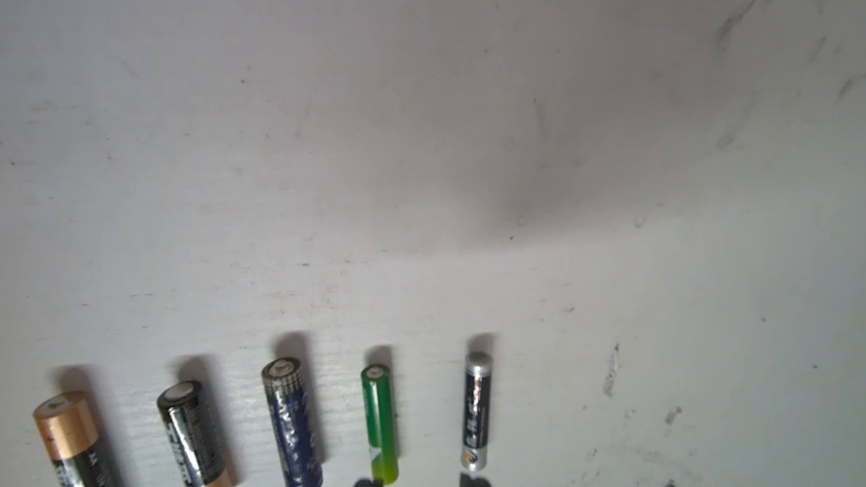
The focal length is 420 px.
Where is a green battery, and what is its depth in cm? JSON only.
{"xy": [376, 376], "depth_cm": 14.1}
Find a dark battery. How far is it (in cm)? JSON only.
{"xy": [282, 373], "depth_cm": 13.7}
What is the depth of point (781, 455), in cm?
17.1
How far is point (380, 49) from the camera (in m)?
0.119
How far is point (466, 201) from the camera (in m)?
0.133
